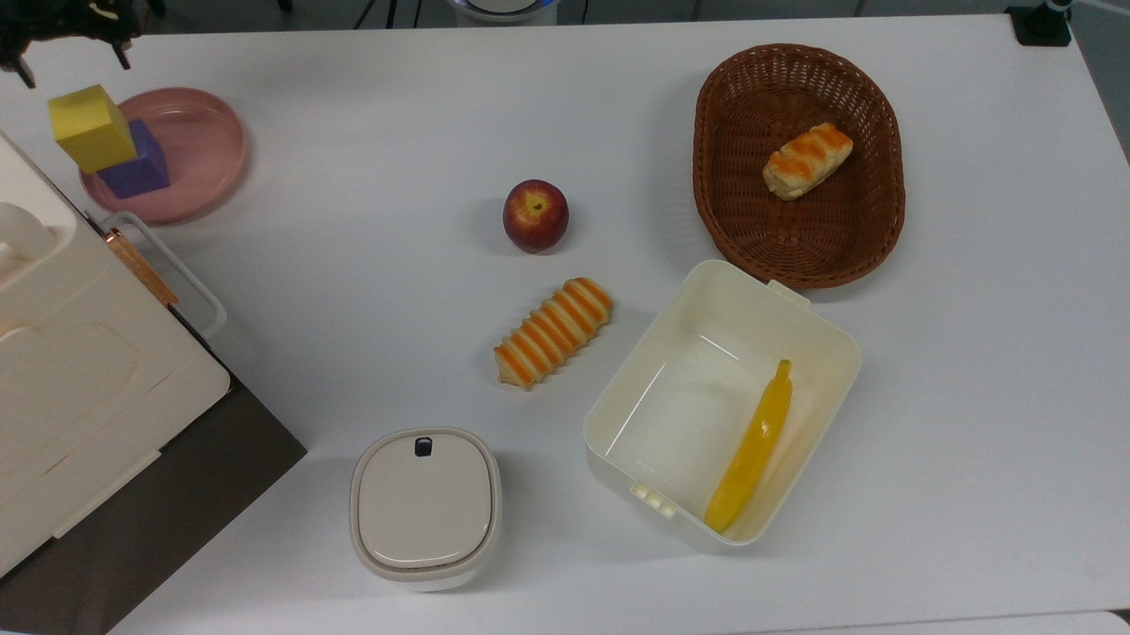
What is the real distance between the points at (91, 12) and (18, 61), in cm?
8.8
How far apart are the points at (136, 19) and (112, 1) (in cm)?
5.0
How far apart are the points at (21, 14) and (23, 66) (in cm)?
11.0
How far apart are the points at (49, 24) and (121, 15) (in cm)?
6.2
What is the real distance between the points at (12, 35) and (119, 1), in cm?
10.8
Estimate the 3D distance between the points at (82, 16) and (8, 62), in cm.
9.0
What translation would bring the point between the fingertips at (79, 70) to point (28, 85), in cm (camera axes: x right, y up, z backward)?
-3.8, -2.1, 2.2
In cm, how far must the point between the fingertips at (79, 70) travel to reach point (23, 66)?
4.9
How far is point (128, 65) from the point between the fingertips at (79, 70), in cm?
5.0
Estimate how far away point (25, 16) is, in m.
0.704
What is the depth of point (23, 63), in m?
0.795
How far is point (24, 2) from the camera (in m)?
0.691
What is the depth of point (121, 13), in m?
0.768
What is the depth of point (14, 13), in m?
0.699
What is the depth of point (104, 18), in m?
0.790
